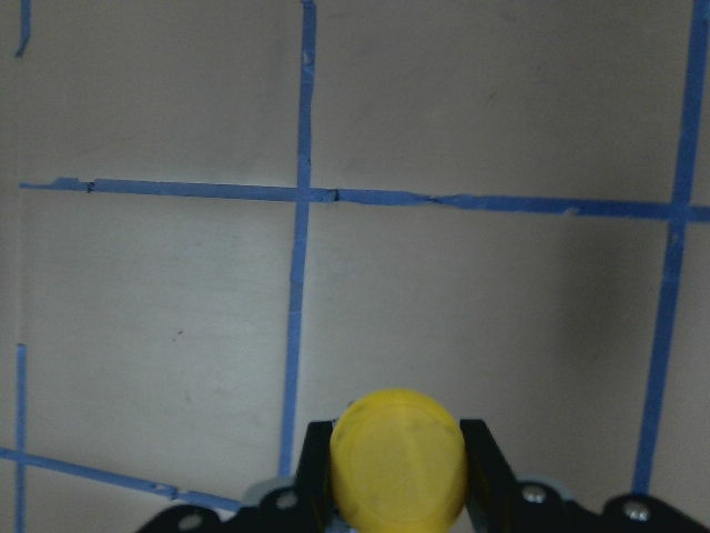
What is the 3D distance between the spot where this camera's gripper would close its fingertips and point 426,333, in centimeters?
19.4

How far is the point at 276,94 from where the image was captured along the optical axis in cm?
36.4

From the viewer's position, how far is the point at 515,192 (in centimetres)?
32.8

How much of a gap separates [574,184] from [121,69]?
339 millimetres

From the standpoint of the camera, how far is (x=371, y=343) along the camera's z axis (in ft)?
1.187

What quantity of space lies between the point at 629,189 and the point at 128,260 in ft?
1.184

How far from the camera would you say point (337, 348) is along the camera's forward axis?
0.368 metres

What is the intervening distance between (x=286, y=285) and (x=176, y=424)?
14.8cm

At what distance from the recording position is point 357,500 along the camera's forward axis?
0.134 metres

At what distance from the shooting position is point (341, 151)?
1.166 ft

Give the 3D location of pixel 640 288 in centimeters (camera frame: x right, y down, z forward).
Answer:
(17.3, 1.3, 31.5)

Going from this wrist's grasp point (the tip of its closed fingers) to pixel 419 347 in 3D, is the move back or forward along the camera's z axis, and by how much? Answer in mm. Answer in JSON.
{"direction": "forward", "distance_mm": 193}

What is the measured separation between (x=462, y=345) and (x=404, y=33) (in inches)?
8.23

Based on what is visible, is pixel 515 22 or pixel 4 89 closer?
pixel 515 22

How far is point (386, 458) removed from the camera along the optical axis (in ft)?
0.453

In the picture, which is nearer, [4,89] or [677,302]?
[677,302]

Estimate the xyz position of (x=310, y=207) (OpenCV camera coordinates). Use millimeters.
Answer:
(-33, -42, 364)

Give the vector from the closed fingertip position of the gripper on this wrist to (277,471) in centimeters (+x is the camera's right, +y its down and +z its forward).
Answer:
(-7.2, 9.7, 22.8)

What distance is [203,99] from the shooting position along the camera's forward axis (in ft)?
1.243

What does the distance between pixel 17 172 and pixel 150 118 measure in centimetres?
13.6

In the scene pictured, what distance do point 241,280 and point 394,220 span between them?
12.3 cm

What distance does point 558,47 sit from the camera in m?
0.314

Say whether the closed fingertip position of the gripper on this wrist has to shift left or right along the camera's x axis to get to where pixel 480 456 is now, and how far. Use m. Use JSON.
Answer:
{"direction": "right", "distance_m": 0.020}

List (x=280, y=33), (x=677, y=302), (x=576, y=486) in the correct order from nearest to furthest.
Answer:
(x=677, y=302) < (x=576, y=486) < (x=280, y=33)

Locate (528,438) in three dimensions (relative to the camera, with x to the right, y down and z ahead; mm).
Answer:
(113, 113, 339)

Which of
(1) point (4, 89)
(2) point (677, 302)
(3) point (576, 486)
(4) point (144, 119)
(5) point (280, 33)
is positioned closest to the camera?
(2) point (677, 302)

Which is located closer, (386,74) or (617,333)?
(617,333)
